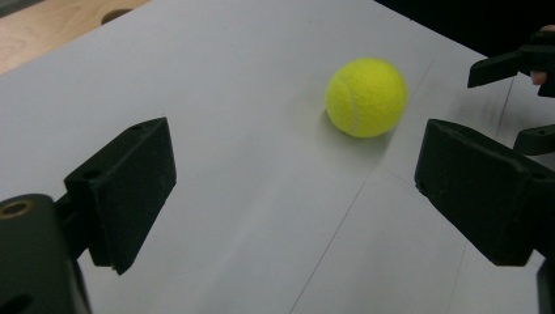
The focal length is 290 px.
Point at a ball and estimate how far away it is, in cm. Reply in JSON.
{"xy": [365, 97], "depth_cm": 21.6}
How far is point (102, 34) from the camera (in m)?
0.283
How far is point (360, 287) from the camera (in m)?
0.197
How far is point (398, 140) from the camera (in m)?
0.272
